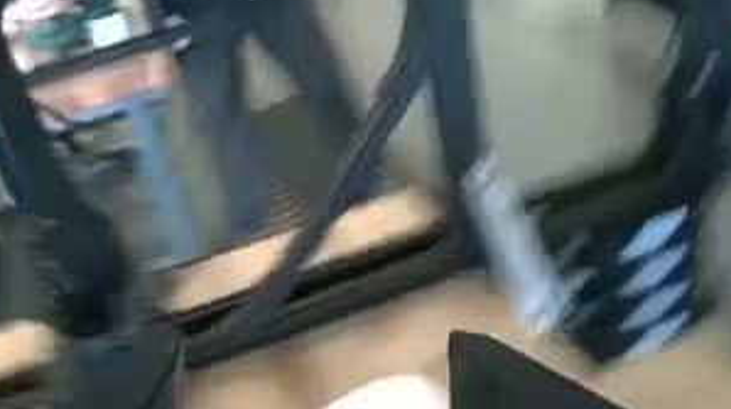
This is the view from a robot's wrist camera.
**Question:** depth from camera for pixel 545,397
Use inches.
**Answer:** The depth is 3.4 in.

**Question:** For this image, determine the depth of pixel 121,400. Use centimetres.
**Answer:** I'd say 7.7 cm.

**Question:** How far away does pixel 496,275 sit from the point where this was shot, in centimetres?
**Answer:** Looks like 78.7 cm.

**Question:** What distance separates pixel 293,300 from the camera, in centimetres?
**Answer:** Close to 77.7 cm.

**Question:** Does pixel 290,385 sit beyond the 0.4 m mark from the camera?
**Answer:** yes

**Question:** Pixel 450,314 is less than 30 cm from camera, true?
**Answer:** no

